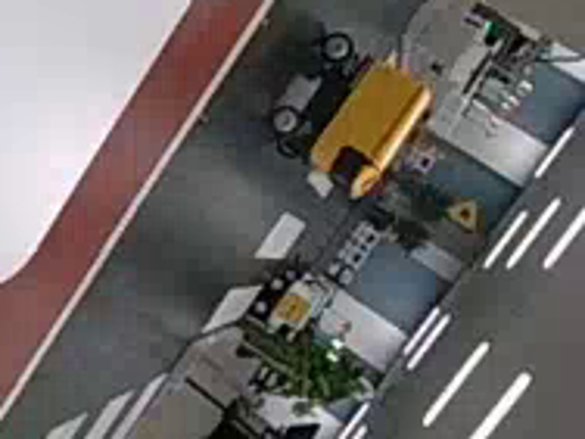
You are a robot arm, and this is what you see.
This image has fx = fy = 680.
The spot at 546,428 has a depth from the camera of 510 cm.
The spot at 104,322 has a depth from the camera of 377 cm.
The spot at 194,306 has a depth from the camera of 568 cm.
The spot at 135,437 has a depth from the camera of 667 cm.
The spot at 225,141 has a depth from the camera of 380 cm.
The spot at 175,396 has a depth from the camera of 740 cm.
